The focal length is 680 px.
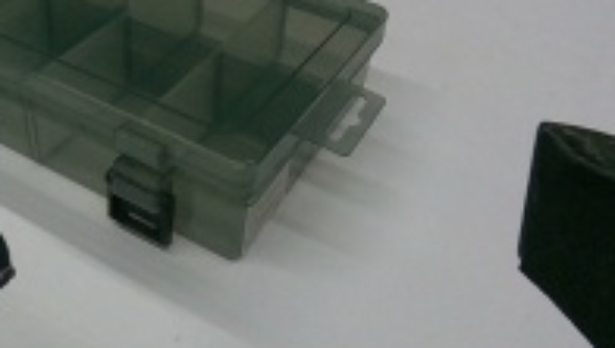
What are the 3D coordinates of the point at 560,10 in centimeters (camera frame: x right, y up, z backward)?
(14.7, 9.7, -42.2)

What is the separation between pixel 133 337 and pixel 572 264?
16.5 centimetres

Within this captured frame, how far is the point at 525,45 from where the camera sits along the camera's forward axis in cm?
39.1

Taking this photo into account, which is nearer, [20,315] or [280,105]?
[20,315]

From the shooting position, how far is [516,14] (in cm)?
41.5

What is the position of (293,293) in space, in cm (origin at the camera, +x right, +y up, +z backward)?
(-0.6, -4.2, -24.8)

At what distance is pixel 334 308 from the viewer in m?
0.245

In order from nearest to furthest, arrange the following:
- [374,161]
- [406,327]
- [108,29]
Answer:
[406,327] → [108,29] → [374,161]

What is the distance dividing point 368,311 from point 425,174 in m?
0.079

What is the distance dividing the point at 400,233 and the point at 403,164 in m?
0.041

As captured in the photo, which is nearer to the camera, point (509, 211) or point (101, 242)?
point (101, 242)

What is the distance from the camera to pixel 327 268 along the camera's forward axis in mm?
258

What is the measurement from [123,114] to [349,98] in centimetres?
9.3

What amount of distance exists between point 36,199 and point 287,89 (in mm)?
108

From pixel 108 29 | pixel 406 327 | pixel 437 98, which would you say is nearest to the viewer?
pixel 406 327

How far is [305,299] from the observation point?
0.808ft

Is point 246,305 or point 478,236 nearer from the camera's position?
point 246,305

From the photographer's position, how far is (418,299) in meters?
0.254

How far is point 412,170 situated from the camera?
304 mm

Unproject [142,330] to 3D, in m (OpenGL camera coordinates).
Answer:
(-0.055, -0.052, -0.227)

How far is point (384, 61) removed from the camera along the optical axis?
36.4 centimetres

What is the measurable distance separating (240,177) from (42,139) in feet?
0.302

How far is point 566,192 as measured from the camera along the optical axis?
92mm
